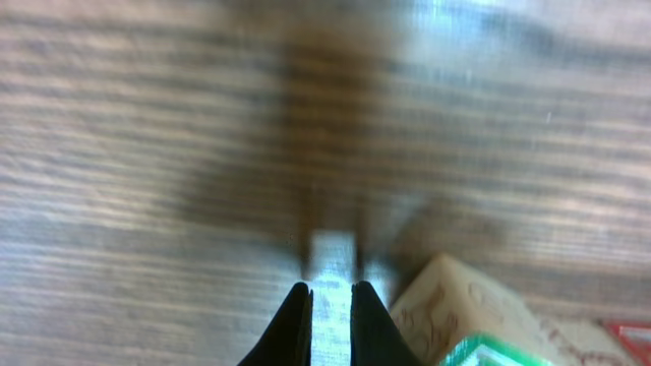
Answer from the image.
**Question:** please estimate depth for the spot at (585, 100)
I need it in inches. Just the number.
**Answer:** 3.2

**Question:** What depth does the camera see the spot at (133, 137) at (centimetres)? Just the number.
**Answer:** 9.1

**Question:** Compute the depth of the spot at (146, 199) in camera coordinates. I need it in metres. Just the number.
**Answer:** 0.098

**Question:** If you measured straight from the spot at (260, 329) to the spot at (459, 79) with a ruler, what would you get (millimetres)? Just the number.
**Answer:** 99

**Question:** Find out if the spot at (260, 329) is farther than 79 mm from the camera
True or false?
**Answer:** true

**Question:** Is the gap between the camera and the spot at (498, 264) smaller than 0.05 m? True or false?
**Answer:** false

